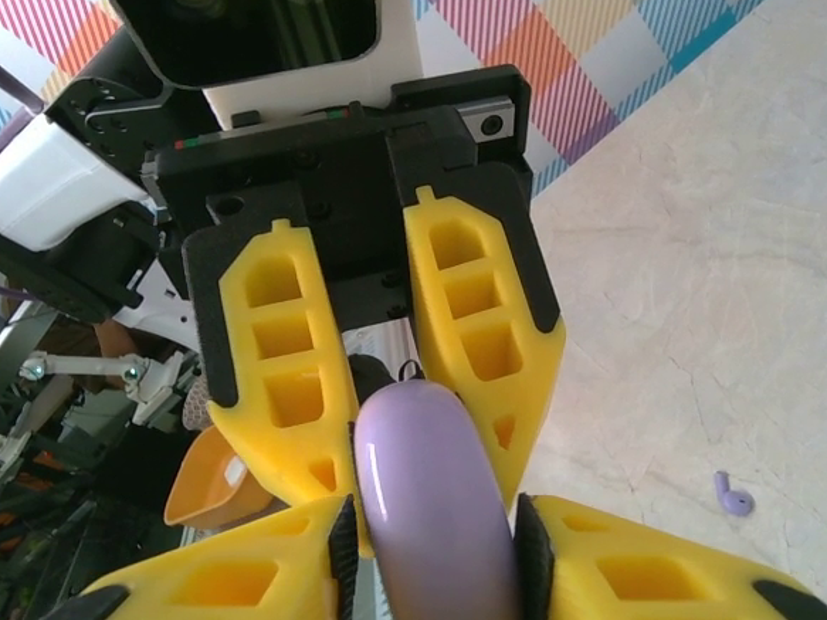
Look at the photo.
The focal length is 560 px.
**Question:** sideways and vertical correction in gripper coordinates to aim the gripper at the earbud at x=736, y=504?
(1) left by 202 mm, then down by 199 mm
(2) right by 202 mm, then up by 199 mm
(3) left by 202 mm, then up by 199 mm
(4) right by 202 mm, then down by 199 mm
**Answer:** (4) right by 202 mm, then down by 199 mm

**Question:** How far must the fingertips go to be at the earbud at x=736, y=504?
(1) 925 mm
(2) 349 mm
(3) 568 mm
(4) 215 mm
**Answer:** (2) 349 mm

